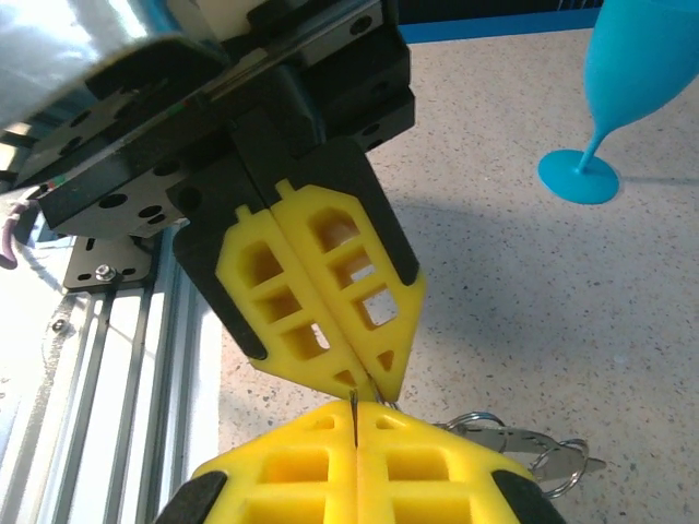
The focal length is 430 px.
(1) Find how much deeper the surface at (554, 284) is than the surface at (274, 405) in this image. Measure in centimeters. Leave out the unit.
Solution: 5.3
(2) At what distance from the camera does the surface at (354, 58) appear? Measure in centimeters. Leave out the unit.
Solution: 11.6
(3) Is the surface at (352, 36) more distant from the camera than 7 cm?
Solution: Yes.
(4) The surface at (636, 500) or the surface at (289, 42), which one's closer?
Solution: surface at (289, 42)
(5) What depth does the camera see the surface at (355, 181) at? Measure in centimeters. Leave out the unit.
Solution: 10.3
